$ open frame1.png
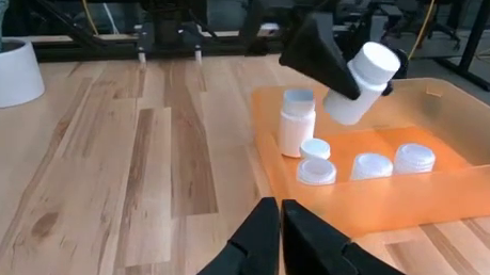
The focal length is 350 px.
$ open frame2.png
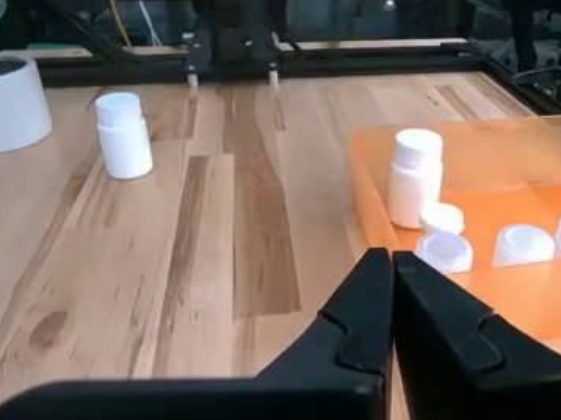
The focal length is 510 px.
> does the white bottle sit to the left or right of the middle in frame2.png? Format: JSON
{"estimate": "left"}
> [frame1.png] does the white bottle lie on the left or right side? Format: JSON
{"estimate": "right"}
